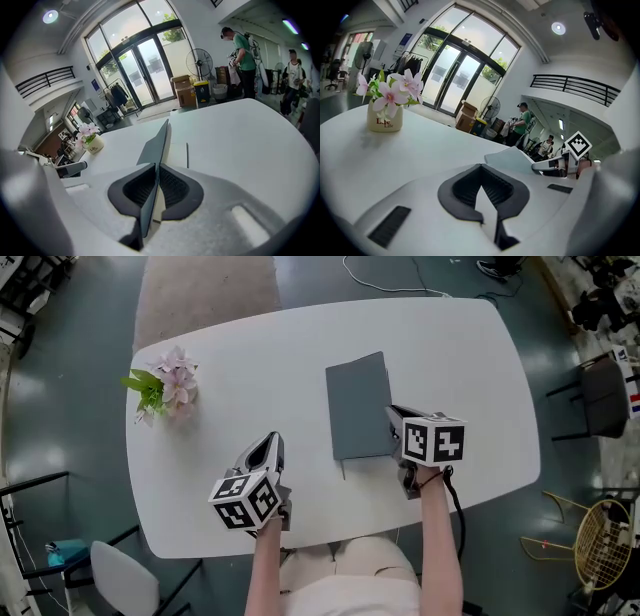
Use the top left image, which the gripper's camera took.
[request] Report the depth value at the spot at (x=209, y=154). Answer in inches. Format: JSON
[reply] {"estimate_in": 6.6}
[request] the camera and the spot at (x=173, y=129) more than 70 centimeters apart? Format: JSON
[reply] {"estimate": false}
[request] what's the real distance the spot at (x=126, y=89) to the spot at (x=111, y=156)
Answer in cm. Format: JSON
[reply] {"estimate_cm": 276.4}
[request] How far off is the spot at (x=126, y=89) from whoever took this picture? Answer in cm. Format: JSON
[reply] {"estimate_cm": 245.0}
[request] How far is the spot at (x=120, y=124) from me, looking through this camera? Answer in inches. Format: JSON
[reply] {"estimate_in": 110.5}
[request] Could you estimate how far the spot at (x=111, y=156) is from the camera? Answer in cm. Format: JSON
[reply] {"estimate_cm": 30.4}
